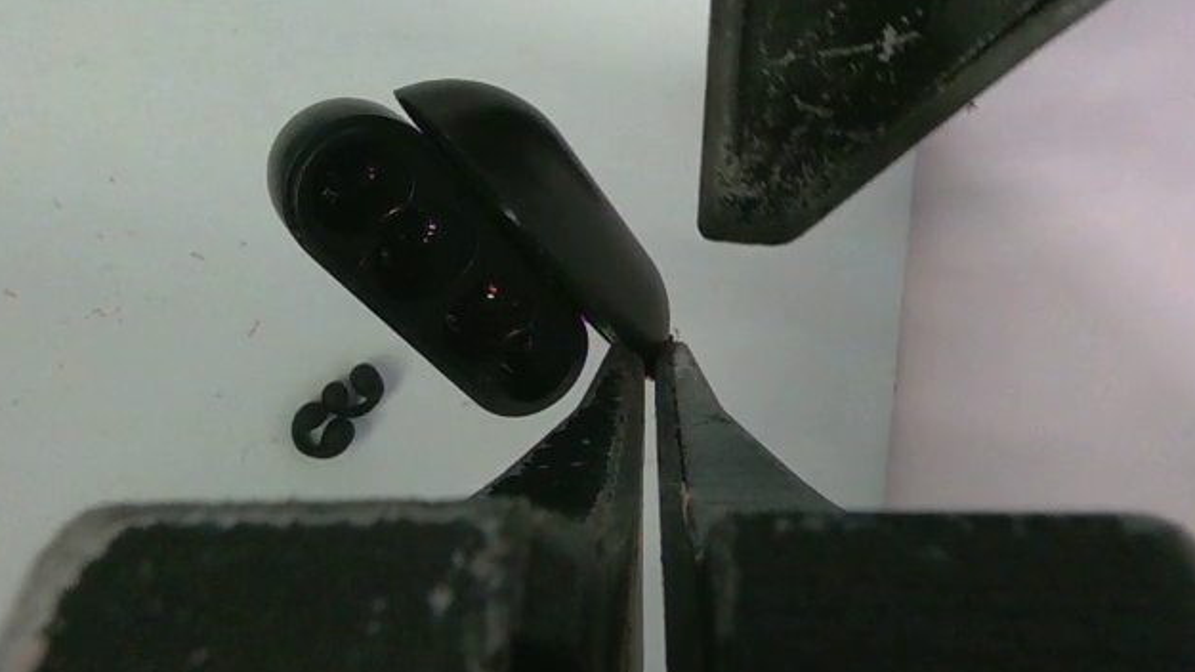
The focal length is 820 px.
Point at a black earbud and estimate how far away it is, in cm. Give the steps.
Location: (329, 415)
Endpoints: (301, 451), (379, 373)
Span in the image = sqrt((379 - 301)**2 + (451 - 373)**2) = 110 px
True span ~ 4.7 cm
Depth = focal length * true span / span in the image = 820 * 4.7 / 110 = 35.0 cm
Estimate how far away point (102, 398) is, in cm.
31.6
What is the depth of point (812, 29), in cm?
9.5
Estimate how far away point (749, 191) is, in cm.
10.6
